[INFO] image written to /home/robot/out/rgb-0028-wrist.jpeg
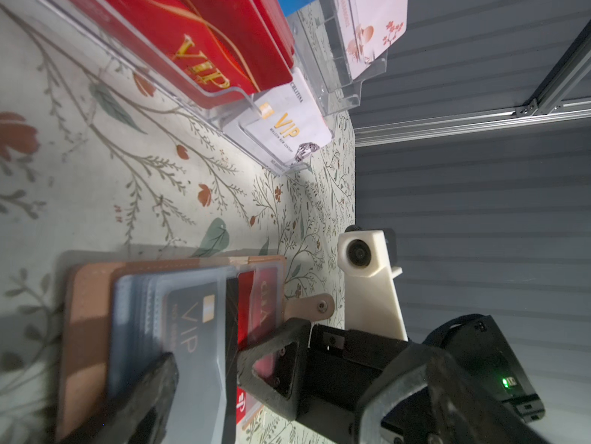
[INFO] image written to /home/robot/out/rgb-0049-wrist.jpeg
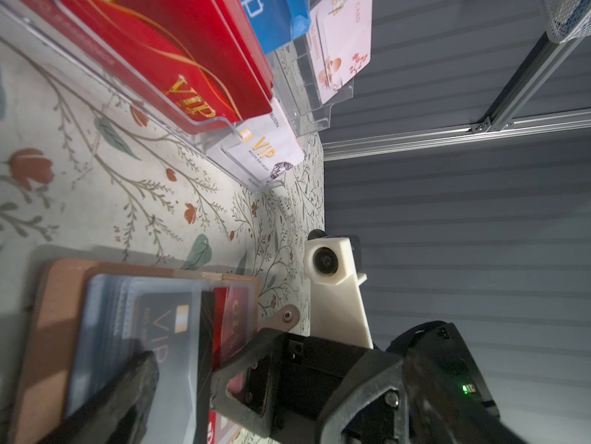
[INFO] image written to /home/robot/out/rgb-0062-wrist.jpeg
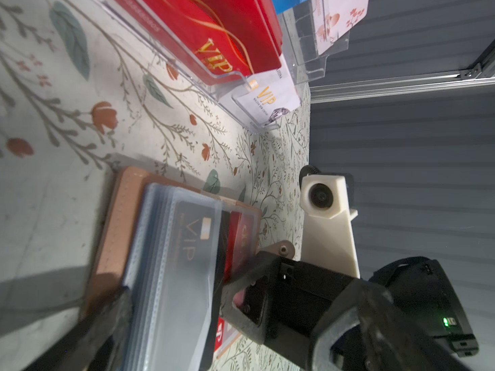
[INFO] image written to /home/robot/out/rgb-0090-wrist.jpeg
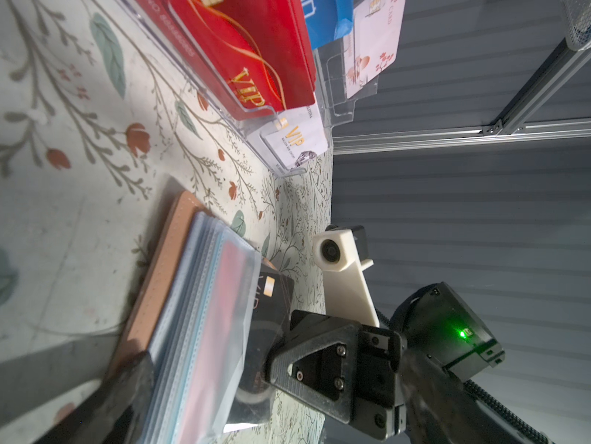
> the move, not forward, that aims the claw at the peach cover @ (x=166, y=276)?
4.5 centimeters left; 2.1 centimeters up
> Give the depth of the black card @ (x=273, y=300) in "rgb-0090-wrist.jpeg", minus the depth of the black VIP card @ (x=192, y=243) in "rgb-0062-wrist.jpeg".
4.9 centimeters
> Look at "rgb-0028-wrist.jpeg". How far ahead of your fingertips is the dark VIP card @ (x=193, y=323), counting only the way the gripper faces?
2.3 centimeters
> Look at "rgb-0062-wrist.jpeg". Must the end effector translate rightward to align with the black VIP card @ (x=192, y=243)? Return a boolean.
false
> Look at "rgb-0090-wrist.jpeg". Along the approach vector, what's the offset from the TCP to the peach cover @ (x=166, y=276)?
2.5 centimeters
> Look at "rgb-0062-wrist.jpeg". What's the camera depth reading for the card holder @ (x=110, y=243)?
9.4 centimeters
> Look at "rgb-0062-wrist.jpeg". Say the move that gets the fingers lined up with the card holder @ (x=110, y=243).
5.4 centimeters left; 2.0 centimeters up
